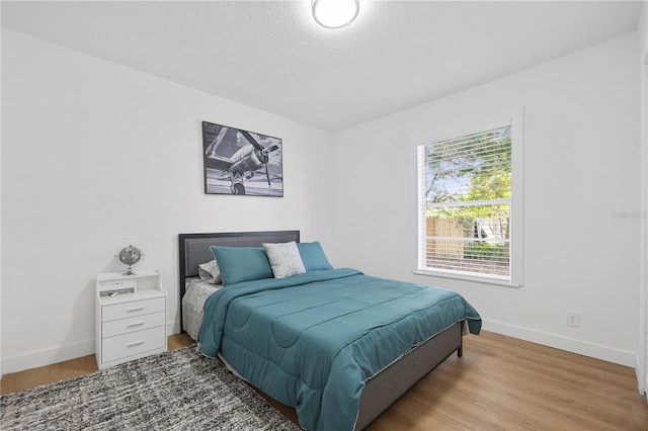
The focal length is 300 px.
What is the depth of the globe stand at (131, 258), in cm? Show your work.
Edges: (130, 244), (130, 275)
Physical size ≈ 27.8 cm
Size in pixels = 275 − 244 = 31 px
Distance from the camera = focal length × physical size / size in pixels = 300 × 27.8 / 31 = 269.0 cm
